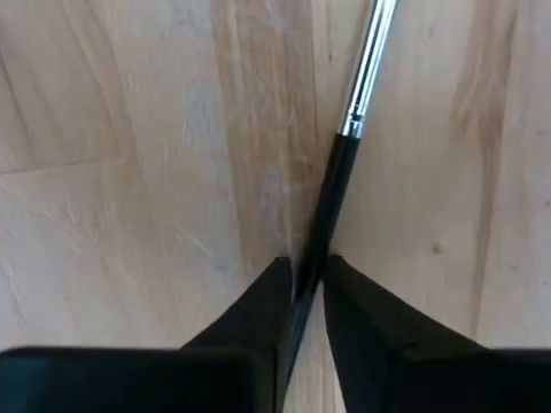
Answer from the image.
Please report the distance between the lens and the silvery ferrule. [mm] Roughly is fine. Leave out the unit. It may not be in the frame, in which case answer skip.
87
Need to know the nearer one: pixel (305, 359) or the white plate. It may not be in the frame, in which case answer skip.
skip
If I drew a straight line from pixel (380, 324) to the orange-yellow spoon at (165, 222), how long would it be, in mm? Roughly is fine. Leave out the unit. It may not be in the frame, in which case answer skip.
skip
